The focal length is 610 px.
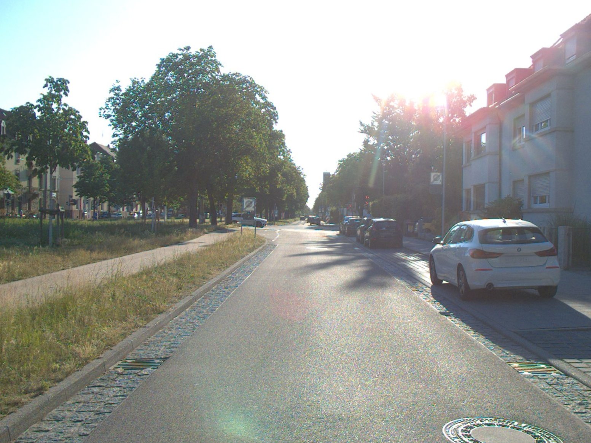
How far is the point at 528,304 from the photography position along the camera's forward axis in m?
10.4

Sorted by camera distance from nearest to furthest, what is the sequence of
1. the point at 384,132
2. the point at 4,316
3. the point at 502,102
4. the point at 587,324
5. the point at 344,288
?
the point at 4,316, the point at 587,324, the point at 344,288, the point at 502,102, the point at 384,132

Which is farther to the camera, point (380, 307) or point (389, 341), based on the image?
point (380, 307)

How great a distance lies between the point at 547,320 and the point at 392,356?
3.55m

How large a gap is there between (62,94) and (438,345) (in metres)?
16.8

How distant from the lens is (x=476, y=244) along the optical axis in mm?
11156

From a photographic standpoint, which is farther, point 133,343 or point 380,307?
point 380,307

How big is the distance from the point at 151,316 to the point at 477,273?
5.79 metres

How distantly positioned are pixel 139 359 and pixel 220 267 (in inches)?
382

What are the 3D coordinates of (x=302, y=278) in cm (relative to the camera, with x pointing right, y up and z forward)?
(18, -128, 1454)

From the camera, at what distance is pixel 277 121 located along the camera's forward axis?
198 ft

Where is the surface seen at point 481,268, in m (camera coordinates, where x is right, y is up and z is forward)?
(3.39, -0.81, 11.03)

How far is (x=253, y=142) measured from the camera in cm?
4127

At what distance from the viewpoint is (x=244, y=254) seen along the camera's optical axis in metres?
21.2

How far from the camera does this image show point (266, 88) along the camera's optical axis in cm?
4006

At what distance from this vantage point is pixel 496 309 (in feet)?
33.2

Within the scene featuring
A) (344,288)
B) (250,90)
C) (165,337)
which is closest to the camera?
(165,337)

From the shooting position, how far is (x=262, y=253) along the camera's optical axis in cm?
2349

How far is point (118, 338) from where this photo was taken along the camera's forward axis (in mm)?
7269

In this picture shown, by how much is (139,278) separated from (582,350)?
25.5ft

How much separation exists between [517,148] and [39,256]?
75.6 feet

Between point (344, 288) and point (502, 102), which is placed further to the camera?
point (502, 102)

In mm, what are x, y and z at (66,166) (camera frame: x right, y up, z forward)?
(-7156, 1638, 19636)
